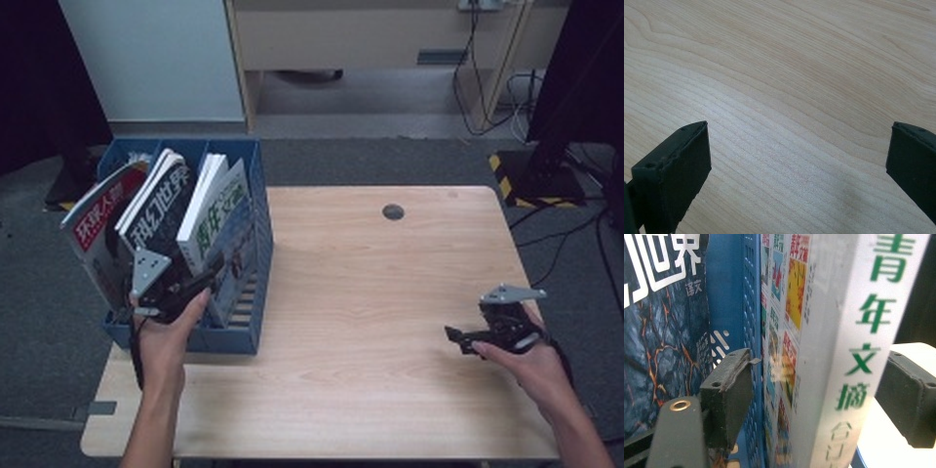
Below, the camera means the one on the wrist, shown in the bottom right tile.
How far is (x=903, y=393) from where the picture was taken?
7.8 cm

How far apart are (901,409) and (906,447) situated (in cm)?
28.3

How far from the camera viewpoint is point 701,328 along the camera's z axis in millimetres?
207

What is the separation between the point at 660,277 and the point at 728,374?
0.093 metres

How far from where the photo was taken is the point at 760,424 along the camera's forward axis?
166 millimetres

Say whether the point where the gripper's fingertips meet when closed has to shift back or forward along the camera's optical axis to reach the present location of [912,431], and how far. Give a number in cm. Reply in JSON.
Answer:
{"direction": "back", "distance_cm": 4.0}

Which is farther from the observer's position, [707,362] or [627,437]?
[707,362]

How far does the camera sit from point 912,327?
1.562m

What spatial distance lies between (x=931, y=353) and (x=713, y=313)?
62.1cm

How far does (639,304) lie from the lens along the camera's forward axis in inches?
4.20

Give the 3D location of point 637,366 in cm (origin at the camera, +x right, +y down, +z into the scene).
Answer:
(-6.6, 0.7, 10.2)

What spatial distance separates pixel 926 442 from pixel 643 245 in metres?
0.158

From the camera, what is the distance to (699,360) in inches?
7.97

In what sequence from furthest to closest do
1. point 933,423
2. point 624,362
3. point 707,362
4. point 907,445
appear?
point 907,445 > point 707,362 > point 624,362 > point 933,423

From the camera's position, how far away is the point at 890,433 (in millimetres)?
318

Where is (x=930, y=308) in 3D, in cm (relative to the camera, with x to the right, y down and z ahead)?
(107.6, -30.4, 144.7)

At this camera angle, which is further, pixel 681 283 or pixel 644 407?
pixel 681 283

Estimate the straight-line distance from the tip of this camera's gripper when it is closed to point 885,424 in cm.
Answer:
29.3

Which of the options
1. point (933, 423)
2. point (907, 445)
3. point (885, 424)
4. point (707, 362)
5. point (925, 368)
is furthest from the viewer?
point (925, 368)

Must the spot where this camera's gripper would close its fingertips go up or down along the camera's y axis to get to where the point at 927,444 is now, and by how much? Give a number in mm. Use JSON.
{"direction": "down", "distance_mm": 26}

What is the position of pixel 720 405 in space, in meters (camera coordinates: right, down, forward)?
(-0.019, 0.018, 0.071)

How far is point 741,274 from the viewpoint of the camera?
23.1 centimetres

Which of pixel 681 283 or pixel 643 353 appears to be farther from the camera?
pixel 681 283

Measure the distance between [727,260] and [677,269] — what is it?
0.075 meters

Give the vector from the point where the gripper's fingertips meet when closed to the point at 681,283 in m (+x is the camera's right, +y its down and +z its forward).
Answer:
(-0.090, -0.059, 0.052)

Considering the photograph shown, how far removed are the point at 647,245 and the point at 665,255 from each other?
21mm

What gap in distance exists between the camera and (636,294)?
0.106 meters
